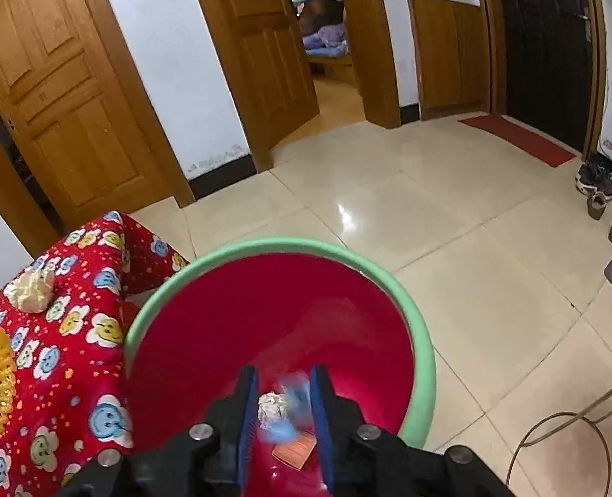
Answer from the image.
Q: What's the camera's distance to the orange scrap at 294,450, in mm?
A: 300 millimetres
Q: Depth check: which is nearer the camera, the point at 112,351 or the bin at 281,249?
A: the point at 112,351
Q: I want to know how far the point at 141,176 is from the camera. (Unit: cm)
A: 152.5 centimetres
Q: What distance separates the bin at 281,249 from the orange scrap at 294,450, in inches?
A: 9.1 inches
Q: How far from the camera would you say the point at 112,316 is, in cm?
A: 22.6 centimetres
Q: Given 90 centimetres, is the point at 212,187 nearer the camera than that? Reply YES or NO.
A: NO
